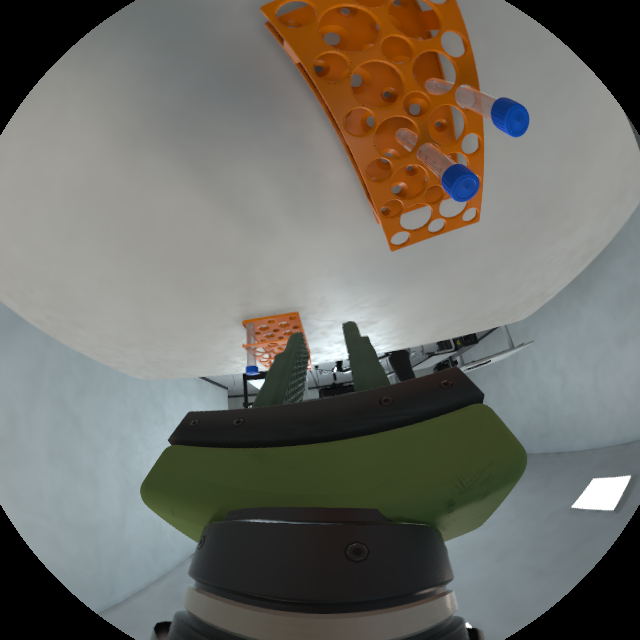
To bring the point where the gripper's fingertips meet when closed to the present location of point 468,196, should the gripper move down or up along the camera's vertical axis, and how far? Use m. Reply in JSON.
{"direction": "up", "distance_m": 0.084}

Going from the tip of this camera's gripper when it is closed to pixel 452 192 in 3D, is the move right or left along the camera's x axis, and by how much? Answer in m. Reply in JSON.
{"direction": "right", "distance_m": 0.064}

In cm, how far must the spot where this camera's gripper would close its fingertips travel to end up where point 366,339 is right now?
5.4

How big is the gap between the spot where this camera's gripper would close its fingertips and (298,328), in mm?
221

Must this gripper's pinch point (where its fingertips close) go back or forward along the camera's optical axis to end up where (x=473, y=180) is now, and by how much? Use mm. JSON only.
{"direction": "back", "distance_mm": 106}

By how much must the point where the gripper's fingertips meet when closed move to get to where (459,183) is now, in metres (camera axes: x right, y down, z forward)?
(0.066, -0.086, -0.103)

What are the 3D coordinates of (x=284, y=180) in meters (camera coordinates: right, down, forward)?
(-0.029, -0.115, 0.156)

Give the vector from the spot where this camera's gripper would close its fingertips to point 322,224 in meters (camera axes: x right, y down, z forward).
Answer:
(-0.002, -0.112, 0.022)

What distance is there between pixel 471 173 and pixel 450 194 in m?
0.017

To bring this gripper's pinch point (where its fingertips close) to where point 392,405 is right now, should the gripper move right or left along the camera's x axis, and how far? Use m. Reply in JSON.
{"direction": "right", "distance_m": 0.018}

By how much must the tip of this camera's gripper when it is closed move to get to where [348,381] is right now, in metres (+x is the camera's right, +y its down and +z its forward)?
(0.696, 1.495, 5.117)

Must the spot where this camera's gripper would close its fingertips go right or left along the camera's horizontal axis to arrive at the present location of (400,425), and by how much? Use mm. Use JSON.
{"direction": "right", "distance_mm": 18}

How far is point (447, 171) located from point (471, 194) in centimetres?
1.9

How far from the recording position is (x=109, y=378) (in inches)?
53.14

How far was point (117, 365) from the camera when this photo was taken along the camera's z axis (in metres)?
0.464

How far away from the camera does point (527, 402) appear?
8.467ft

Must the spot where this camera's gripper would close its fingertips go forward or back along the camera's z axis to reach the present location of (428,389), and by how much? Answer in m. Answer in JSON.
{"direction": "back", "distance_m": 0.122}

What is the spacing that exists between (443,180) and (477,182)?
0.76 inches

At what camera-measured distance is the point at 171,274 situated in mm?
224

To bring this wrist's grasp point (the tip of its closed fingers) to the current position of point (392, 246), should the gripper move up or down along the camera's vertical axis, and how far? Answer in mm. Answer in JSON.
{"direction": "up", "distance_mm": 82}
